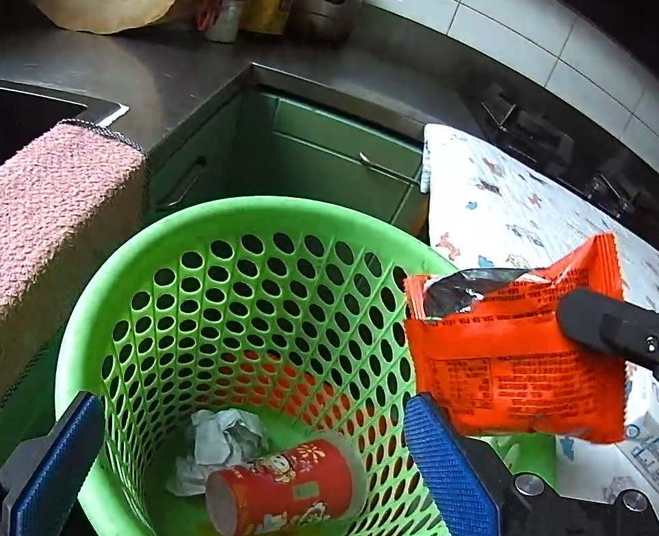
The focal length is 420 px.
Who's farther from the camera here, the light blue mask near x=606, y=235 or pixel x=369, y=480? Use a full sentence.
I can't see the light blue mask here.
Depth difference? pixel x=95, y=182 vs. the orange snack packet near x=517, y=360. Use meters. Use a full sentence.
Compared with the orange snack packet near x=517, y=360, pixel x=95, y=182 is farther from the lens by 0.116 m.
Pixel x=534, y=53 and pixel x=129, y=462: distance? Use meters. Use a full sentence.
A straight line from pixel x=534, y=53 to pixel x=129, y=462 would be 1.278 m long.
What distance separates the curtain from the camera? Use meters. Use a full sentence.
I can't find the curtain in this picture.
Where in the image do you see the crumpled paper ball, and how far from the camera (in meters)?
x=217, y=443, 0.325 m
